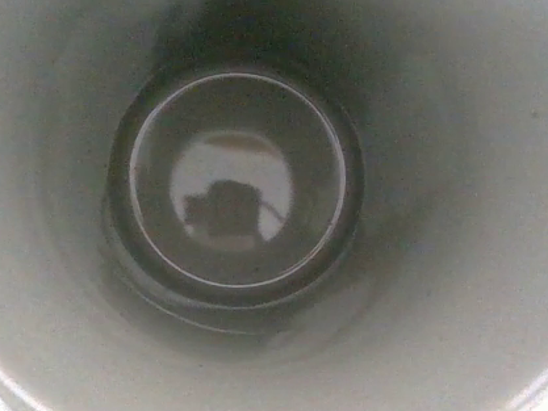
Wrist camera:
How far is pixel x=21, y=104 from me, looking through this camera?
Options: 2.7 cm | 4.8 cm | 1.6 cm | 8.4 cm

8.4 cm

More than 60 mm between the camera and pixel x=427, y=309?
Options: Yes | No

Yes

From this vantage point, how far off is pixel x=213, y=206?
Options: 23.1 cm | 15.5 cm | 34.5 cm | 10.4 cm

15.5 cm

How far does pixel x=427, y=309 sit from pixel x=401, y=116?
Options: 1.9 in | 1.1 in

1.9 in

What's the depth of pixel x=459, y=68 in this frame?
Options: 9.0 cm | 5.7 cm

9.0 cm

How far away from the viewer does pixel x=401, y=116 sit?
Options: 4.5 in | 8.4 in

4.5 in

